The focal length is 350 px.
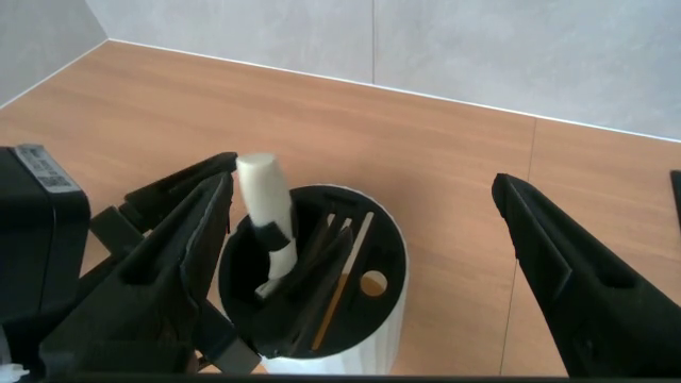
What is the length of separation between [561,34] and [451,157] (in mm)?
244

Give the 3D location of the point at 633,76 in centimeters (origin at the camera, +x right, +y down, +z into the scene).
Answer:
(44.7, -17.4, 51.6)

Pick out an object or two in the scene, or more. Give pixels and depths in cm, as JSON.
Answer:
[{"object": "holder", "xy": [375, 339], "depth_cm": 25.2}]

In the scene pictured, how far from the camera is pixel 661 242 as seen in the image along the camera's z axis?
48.2 centimetres

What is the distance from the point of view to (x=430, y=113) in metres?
0.677

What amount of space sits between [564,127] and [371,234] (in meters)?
0.523

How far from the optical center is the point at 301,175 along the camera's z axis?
0.631 meters

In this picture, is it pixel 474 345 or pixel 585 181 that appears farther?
pixel 585 181

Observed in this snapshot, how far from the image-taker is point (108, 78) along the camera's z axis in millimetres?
910

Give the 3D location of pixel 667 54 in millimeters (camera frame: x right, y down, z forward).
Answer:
(463, -192, 480)

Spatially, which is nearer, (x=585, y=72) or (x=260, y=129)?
(x=585, y=72)

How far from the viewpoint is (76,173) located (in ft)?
2.179

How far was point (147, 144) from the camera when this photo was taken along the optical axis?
0.738 metres

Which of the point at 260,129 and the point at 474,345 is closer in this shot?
the point at 474,345

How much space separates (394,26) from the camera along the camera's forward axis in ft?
1.995

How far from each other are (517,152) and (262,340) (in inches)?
21.30

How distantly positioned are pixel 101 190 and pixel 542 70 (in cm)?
81.3

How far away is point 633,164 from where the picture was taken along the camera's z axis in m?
0.570
